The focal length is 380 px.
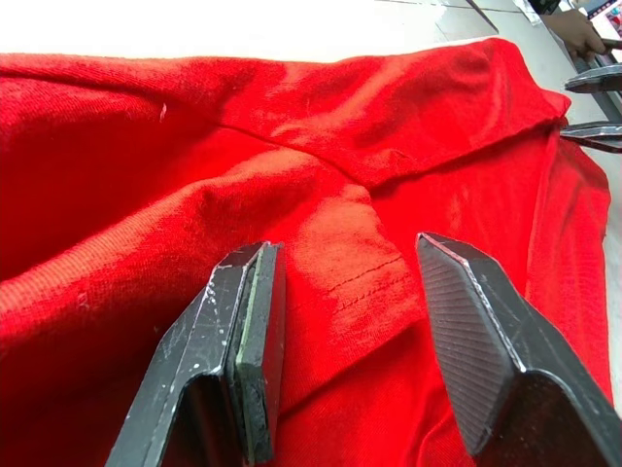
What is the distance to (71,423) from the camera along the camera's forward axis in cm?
6.7

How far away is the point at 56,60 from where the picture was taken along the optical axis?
7.9cm

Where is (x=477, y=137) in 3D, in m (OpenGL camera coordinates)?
(0.088, 0.049, -0.201)

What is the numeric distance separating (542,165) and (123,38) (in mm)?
240

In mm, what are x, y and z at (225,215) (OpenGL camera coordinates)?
(-21, 4, -95)

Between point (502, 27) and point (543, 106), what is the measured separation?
0.179 metres

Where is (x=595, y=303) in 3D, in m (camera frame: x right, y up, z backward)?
(0.151, -0.039, -0.199)

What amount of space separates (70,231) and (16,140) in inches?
0.73

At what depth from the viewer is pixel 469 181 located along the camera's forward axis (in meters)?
0.186

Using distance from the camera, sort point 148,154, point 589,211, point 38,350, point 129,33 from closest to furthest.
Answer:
point 38,350
point 148,154
point 129,33
point 589,211

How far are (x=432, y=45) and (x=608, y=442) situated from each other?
272 mm

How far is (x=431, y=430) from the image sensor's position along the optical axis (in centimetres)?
10.3

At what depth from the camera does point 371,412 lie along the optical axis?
0.095 metres

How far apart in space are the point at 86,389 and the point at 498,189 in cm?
19.7

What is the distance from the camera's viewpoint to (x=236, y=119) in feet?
0.365

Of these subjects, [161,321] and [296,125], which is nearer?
[161,321]

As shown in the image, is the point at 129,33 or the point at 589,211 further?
the point at 589,211

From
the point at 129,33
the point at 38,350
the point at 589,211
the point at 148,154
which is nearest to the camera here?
the point at 38,350

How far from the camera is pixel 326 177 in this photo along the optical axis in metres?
0.123

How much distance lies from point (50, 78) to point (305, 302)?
75 millimetres

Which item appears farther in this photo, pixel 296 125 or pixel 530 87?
pixel 530 87

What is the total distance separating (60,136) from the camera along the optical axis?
0.241 ft

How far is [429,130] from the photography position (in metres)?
0.178
